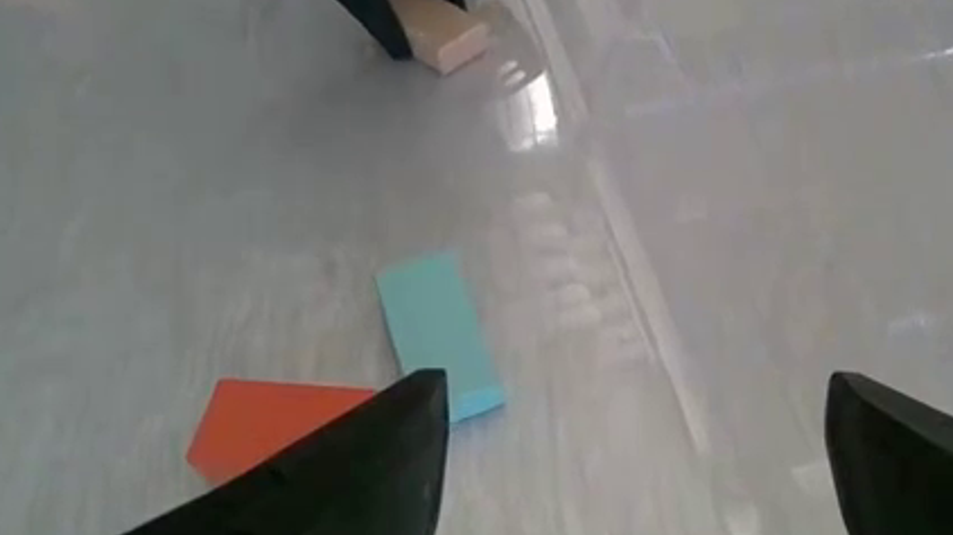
Packing a shelf left to right in the order shown in the photo, does the red-orange flat block at pixel (278,425) go in after or before the teal flat block at pixel (436,332)?
Before.
To measure how far the teal flat block at pixel (436,332) is from the gripper, holding the tape's zero end at the teal flat block at pixel (436,332), which way would the tape run as seen from the camera, right or left?
Right.
To approach the red-orange flat block at pixel (278,425) from its side facing away from the gripper, should you come in from the left or right, in the camera's view?
Left.
